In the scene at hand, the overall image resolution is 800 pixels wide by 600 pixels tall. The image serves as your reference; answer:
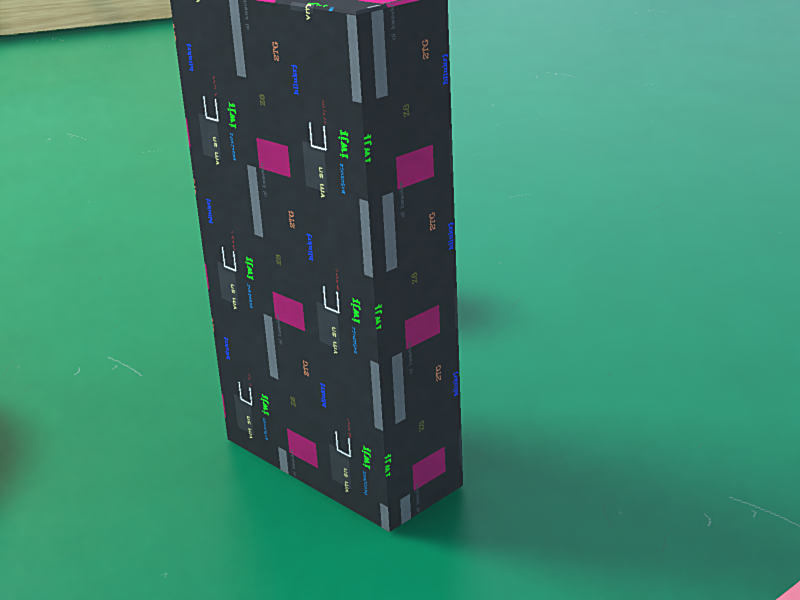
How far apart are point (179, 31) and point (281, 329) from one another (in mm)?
101

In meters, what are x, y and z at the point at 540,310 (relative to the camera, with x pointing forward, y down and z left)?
(0.521, 0.005, -0.064)

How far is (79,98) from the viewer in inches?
36.46

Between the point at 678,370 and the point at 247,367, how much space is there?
17.8cm

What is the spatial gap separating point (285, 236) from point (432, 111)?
0.063 meters

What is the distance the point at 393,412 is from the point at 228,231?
0.276ft

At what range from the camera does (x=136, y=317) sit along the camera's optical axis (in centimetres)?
53.6

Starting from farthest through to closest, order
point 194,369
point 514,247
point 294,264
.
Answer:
1. point 514,247
2. point 194,369
3. point 294,264

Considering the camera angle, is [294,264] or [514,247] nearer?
[294,264]

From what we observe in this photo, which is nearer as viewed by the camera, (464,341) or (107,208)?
(464,341)

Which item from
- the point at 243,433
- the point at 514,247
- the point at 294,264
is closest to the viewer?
the point at 294,264

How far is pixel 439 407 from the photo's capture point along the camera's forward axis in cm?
37.4

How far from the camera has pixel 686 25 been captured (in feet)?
3.494

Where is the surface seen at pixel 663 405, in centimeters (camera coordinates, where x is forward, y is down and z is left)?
(43.9, 4.1, -10.1)

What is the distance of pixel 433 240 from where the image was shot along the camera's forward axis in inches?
13.76

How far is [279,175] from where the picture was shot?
35.2 cm

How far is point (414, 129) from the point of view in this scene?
0.331m

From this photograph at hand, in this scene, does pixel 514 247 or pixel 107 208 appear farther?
pixel 107 208

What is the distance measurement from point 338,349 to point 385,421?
2.7 centimetres

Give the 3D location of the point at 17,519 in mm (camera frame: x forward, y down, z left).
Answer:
(391, 75, 131)

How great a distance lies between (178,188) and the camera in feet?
2.315

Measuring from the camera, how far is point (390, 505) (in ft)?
1.212

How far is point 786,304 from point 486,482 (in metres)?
0.195
